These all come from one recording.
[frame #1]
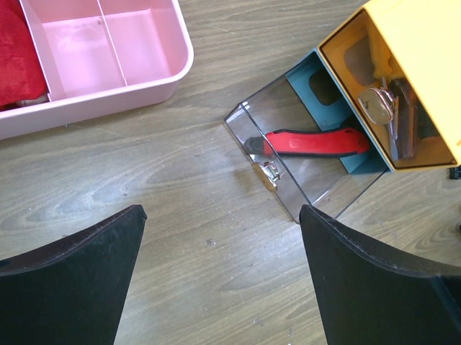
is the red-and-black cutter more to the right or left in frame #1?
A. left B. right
B.
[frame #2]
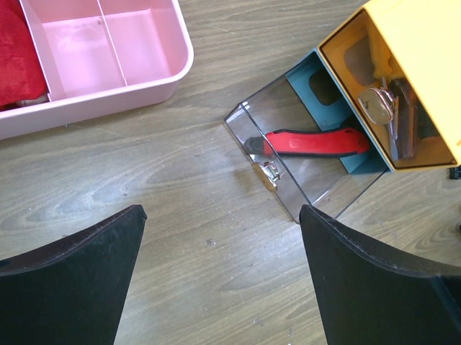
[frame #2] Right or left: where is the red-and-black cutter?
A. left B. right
B.
